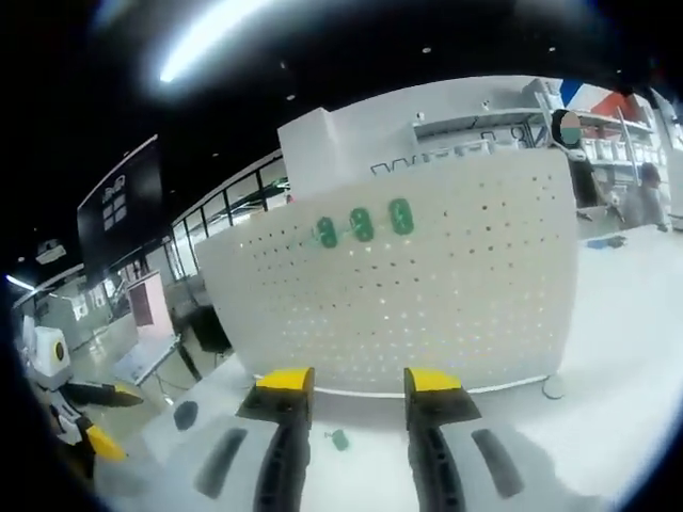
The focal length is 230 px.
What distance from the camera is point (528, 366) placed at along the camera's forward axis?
26.4 cm

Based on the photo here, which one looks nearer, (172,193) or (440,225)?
(440,225)

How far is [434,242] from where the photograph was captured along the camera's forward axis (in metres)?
0.266

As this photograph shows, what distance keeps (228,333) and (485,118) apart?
258.2 centimetres

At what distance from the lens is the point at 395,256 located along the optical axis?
0.287 meters

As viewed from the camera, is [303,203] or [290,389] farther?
[303,203]

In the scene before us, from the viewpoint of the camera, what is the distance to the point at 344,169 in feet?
8.721

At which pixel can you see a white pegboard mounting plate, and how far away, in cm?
[427,288], 28.6 cm

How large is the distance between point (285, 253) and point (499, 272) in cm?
31.0

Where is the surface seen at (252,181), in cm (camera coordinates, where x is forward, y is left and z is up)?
(387.1, 201.5, 156.3)

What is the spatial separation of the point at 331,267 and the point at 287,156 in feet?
9.601

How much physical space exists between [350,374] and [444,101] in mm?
2943

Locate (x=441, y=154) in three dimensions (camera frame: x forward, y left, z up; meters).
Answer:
(1.788, -0.773, 0.984)

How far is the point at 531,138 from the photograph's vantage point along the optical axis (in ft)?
5.841

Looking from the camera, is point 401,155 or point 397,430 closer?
point 397,430

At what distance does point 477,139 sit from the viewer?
6.728 feet

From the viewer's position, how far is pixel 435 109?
2.146m

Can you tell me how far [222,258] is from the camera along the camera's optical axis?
0.399 meters
